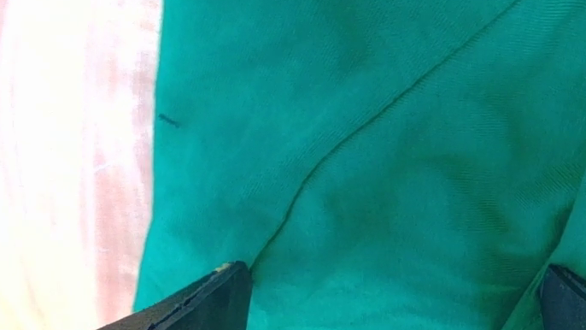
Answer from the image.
the green t-shirt located at (422, 129) distance to camera = 137mm
more remote of point (8, 297) and point (373, 38) = point (8, 297)
estimated depth of point (467, 164) = 135mm
less depth (point (172, 298) vs point (371, 217)) = point (172, 298)
point (178, 236) observed depth = 190mm
Euclidean distance the green t-shirt located at (422, 129) to point (178, 236) = 93mm
line length point (8, 297) to point (467, 164) = 218mm
measured depth of point (490, 181) = 134mm
